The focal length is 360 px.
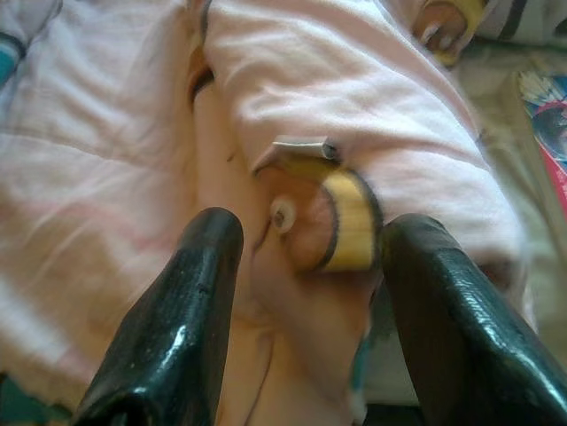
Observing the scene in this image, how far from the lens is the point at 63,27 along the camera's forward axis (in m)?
0.262

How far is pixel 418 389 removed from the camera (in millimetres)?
80

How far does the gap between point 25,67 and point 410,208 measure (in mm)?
268

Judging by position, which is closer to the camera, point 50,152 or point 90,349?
point 90,349

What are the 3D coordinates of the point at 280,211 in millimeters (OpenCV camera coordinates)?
(-2, -1, 137)

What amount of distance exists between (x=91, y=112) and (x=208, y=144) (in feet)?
0.312

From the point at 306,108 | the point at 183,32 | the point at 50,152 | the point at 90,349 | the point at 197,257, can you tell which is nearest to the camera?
the point at 197,257

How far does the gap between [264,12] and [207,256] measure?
0.475ft

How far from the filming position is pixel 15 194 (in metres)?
0.198

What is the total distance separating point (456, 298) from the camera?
2.49 inches

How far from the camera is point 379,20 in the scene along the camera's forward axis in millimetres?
173

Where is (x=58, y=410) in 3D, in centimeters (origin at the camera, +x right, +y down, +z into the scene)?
(-12.6, 10.8, 19.8)

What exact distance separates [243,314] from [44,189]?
134 millimetres

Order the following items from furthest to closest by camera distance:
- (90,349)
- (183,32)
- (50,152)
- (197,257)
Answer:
(183,32), (50,152), (90,349), (197,257)

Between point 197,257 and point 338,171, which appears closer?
point 197,257

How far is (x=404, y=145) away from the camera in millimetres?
133

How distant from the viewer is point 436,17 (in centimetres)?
23.7

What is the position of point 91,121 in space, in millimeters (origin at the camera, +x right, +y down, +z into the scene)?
(-121, -59, 221)

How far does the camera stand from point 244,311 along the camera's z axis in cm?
16.3

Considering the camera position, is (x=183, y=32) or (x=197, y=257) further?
(x=183, y=32)

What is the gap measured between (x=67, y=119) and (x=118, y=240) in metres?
0.093

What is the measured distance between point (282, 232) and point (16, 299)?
152 millimetres

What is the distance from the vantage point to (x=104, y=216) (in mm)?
192
